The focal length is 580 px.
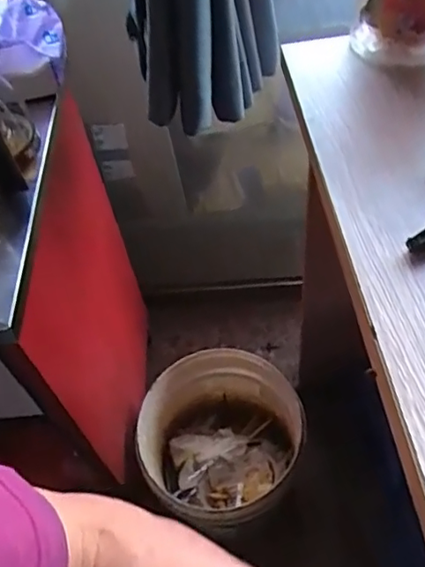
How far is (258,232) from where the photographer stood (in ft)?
4.407

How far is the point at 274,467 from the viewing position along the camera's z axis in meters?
1.029

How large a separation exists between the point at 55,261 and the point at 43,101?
0.462 meters

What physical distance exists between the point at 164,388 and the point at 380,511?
21.74 inches

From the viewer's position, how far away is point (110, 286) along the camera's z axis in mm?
1164

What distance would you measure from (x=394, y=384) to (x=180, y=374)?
64.8 centimetres

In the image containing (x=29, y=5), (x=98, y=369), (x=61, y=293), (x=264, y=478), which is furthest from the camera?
(x=98, y=369)

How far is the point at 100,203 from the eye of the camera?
1012 millimetres

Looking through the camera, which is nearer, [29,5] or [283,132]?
[29,5]

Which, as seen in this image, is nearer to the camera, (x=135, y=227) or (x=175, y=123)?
(x=175, y=123)

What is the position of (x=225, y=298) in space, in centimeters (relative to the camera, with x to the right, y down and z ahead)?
(2.9, 3.2, 128.4)

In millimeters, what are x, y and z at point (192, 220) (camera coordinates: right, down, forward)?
(-48, -152, 1393)

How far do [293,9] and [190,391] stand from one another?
782 mm

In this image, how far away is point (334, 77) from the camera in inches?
23.57

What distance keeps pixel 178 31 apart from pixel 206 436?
69.1 cm

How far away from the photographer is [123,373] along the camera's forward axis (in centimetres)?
128.6

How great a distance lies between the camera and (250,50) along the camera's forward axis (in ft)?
2.408

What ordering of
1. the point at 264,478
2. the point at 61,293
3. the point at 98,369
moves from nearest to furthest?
the point at 264,478, the point at 61,293, the point at 98,369

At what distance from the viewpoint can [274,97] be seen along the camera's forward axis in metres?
1.113

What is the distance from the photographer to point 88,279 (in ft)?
3.756

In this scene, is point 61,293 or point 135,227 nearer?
point 61,293

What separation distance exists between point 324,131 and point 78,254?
663 millimetres

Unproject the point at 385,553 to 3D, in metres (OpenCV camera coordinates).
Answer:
(0.347, 0.539, 1.187)
